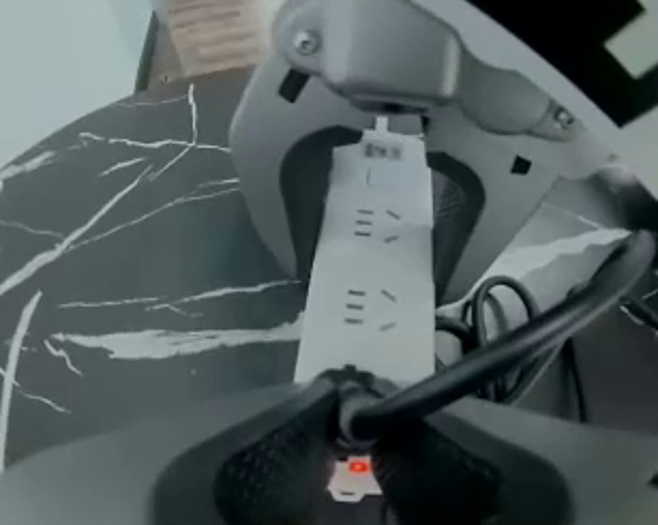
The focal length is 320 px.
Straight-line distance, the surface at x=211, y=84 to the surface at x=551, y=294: 0.293 meters.
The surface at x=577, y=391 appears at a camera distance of 0.139 meters.
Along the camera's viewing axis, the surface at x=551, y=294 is 0.172 meters out.
